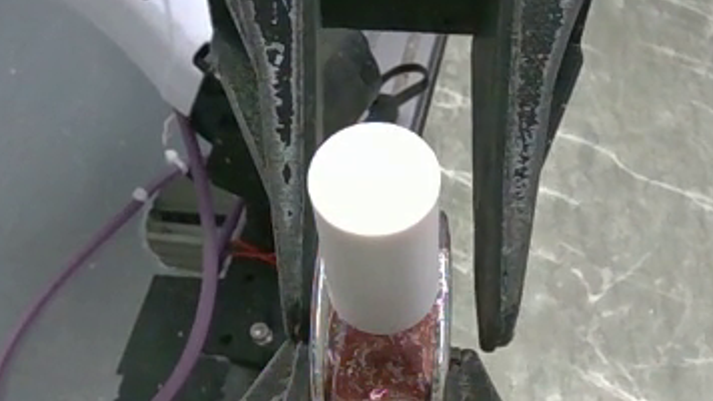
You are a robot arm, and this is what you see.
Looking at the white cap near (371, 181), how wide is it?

1.4cm

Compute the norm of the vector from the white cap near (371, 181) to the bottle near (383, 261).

1.0cm

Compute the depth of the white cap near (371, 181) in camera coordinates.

10.1cm

